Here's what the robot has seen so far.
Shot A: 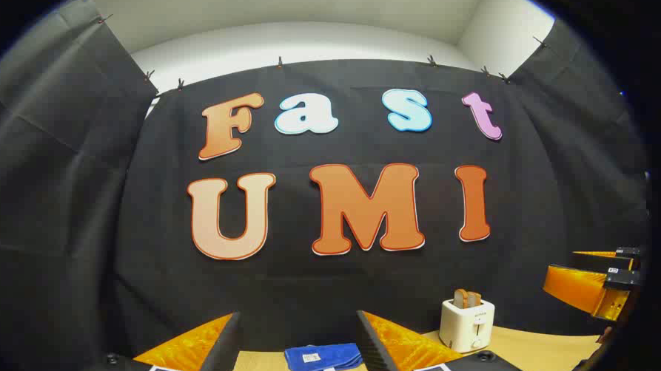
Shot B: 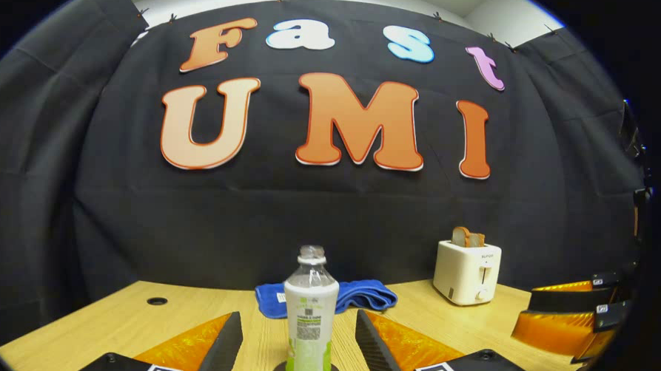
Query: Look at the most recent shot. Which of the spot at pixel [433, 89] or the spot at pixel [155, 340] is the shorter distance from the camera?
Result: the spot at pixel [155, 340]
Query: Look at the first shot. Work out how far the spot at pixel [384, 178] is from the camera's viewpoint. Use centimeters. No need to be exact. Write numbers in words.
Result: seventy-four centimetres
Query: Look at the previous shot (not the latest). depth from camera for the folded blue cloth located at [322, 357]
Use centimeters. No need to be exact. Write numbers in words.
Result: fifty-one centimetres
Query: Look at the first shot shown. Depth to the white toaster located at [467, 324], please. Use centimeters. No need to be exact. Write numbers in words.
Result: forty-six centimetres
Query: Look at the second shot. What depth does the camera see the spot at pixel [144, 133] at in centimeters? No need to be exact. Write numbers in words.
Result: fifty-two centimetres
